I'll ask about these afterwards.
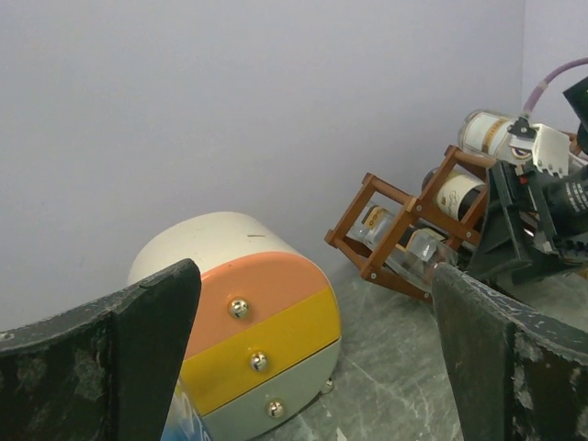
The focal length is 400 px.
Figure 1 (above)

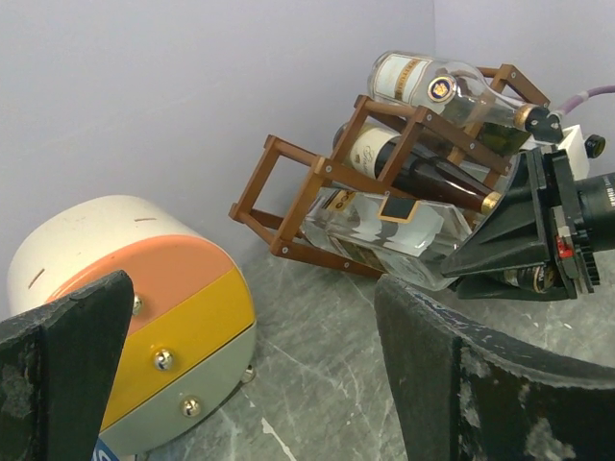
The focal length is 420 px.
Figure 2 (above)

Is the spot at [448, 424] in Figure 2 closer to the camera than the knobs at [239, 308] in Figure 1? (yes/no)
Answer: Yes.
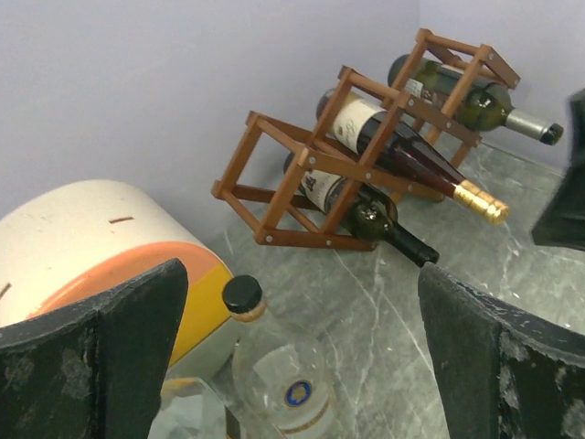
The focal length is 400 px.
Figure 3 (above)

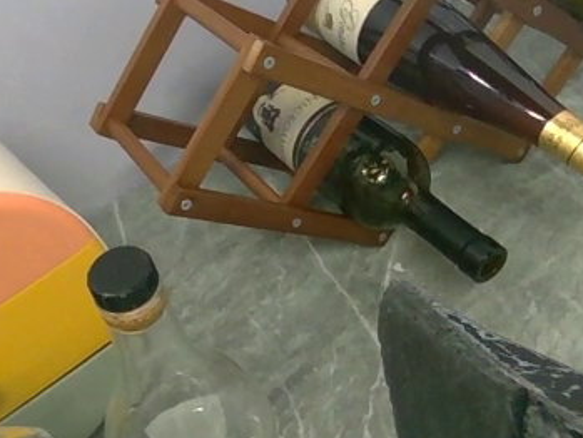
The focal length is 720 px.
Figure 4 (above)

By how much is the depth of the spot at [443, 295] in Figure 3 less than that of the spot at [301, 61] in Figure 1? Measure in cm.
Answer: 49.4 centimetres.
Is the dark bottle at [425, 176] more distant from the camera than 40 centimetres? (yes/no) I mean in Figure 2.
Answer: Yes.
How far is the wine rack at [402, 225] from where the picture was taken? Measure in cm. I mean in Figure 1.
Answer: 49.6 centimetres.
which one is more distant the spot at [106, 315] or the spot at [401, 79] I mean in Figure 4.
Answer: The spot at [401, 79].
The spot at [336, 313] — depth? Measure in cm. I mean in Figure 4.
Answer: 57.6 centimetres.
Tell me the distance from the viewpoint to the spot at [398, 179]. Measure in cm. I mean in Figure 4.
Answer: 53.7 centimetres.
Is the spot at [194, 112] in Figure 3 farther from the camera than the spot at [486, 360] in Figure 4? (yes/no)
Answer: Yes.
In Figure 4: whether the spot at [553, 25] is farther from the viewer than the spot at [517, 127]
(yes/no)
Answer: Yes.
